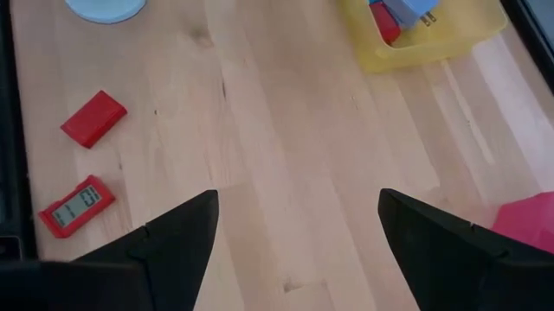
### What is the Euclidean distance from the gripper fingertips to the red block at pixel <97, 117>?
0.305 meters

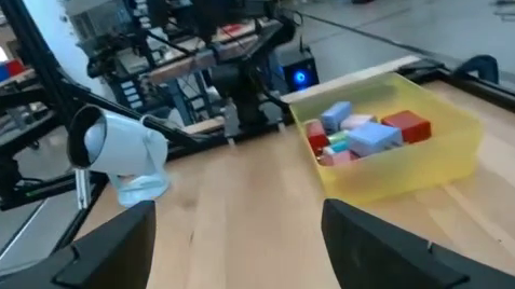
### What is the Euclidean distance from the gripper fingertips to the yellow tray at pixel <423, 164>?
0.377 meters

